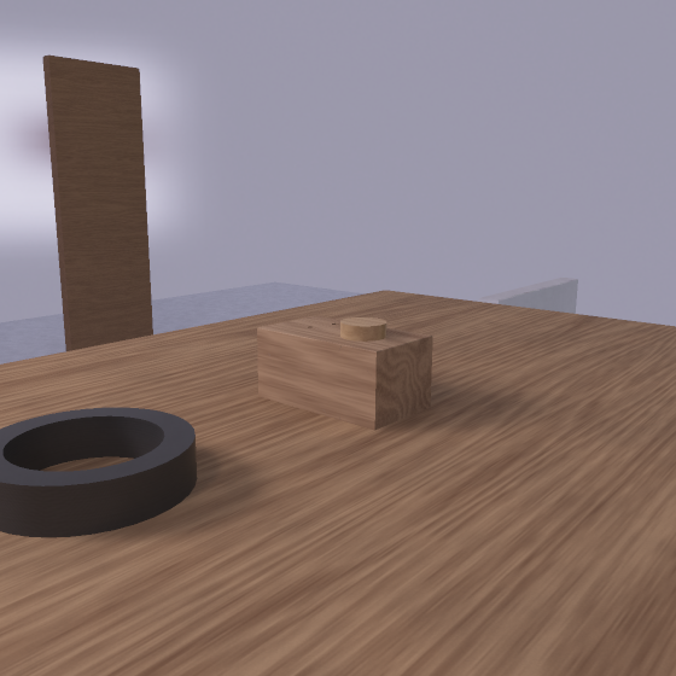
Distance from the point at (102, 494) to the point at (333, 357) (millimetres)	185
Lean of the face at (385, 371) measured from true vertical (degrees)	0
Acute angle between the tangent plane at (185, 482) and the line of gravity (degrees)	0
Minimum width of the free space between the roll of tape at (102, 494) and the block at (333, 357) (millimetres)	107
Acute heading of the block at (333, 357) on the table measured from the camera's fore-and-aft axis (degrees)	49
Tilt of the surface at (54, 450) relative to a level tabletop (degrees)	90
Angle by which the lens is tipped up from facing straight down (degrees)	77
